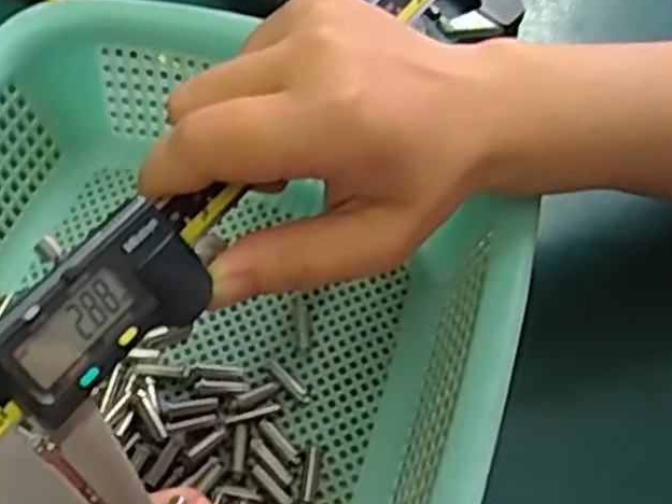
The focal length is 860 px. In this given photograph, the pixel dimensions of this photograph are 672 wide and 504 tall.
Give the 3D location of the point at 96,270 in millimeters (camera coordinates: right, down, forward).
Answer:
(-60, 5, 213)

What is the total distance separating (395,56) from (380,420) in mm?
146

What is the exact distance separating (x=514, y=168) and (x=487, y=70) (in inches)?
1.25

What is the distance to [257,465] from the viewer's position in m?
0.318

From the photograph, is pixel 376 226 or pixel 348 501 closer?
pixel 376 226

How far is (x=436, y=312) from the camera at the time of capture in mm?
336

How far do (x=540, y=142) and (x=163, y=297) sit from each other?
0.127 m

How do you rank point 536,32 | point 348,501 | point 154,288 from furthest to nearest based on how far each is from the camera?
point 536,32
point 348,501
point 154,288

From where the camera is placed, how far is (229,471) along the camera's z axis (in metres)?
0.313

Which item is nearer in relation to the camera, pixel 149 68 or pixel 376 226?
pixel 376 226

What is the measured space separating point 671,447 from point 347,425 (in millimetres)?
118

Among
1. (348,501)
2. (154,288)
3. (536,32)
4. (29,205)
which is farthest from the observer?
(536,32)

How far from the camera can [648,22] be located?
44.1cm

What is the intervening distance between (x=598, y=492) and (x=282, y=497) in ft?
0.368

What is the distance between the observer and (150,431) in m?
0.316

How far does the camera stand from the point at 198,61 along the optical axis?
331 mm

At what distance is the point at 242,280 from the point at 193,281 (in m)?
0.014

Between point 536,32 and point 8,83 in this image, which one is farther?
point 536,32

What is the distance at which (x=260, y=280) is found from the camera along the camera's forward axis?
0.234 metres

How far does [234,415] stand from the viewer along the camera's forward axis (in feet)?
1.068

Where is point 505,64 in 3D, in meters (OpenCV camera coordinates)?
(0.053, -0.060, 0.270)

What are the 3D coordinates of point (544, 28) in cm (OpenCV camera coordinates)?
(10.4, -11.3, 42.9)

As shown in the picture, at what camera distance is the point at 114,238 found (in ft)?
0.708
